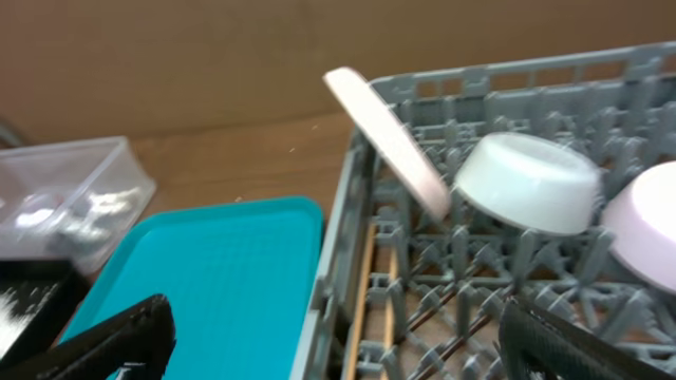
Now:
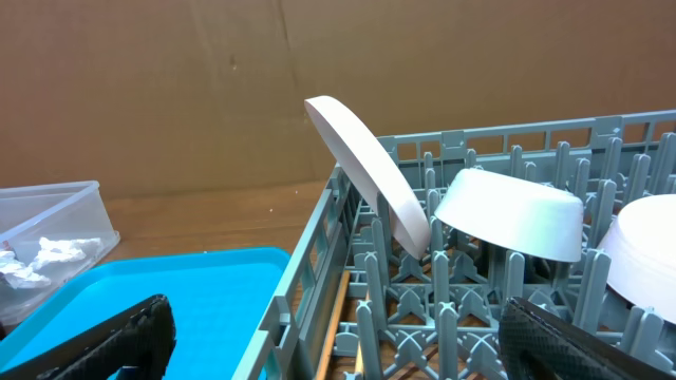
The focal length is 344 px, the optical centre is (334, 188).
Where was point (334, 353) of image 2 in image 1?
[367, 299]
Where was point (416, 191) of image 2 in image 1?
[436, 130]
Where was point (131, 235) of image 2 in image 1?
[166, 181]
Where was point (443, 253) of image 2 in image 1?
[463, 228]
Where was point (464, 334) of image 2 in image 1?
[477, 286]
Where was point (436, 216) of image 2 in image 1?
[457, 185]
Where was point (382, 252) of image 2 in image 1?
[406, 214]
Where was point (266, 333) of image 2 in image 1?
[316, 314]
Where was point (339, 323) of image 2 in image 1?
[370, 272]
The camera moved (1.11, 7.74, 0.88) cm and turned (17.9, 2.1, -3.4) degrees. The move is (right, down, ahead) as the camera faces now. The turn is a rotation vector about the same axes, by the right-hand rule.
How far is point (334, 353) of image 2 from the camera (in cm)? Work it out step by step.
In image 1: (367, 299)
Lens distortion: small
Without the rotation = (367, 299) rotated by (-17.9, -2.1, 3.4) degrees = (347, 437)
Parallax in y = 437 - 353 = 84 px
Pixels from centre = 437 - 188 = 249 px
Depth = (focal length * move down - pixels from centre * move ahead) / parallax = (344 * 7.74 - 249 * 0.88) / 84 = (2662.56 - 219.12) / 84 = 2443.44 / 84 = 29.1 cm
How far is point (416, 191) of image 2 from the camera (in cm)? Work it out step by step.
In image 1: (436, 130)
Lens distortion: small
Without the rotation = (436, 130) rotated by (-17.9, -2.1, 3.4) degrees = (422, 244)
Parallax in y = 244 - 191 = 53 px
Pixels from centre = 244 - 188 = 56 px
Depth = (focal length * move down - pixels from centre * move ahead) / parallax = (344 * 7.74 - 56 * 0.88) / 53 = (2662.56 - 49.28) / 53 = 2613.28 / 53 = 49.3 cm
